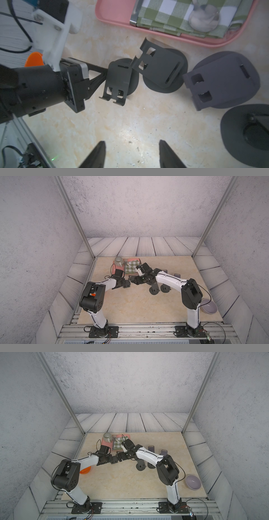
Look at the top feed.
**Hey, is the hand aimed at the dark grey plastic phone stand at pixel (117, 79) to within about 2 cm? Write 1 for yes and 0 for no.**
0

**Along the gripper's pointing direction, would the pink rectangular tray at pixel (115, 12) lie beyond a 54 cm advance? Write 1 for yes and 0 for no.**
0

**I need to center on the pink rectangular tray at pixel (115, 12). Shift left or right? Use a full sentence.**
The pink rectangular tray at pixel (115, 12) is positioned to the gripper's left.

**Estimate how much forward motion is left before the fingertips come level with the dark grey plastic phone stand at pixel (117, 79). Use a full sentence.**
Projected onto the approach axis, the distance from the fingertips to the dark grey plastic phone stand at pixel (117, 79) comes to 12.8 cm.

